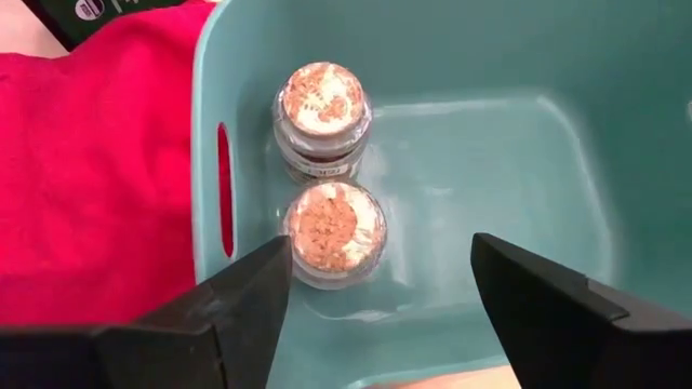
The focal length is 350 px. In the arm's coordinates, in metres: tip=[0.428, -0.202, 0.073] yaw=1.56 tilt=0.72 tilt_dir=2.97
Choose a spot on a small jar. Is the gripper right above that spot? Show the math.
Small jar: at (320, 108)
Where the gripper would land: (371, 261)
Gap right in the picture ≈ -0.020 m
Gap up in the picture ≈ 0.058 m
Picture right, in the arm's axes = (cos(yaw), sin(yaw)) = (cos(1.56), sin(1.56)) = (0.011, 1.000)
Picture up, in the arm's axes = (-sin(yaw), cos(yaw)) = (-1.000, 0.011)
Move = gap right × picture right + gap up × picture up = -0.020 × (0.011, 1.000) + 0.058 × (-1.000, 0.011) = (-0.058, -0.019) m
New position = tip + move = (0.428, -0.202) + (-0.058, -0.019) = (0.370, -0.221) m
Distance to move = √((-0.058)² + (-0.019)²) = 0.061 m
Lined up (within 0.02 m)? 0.061 ≥ 0.02, so no
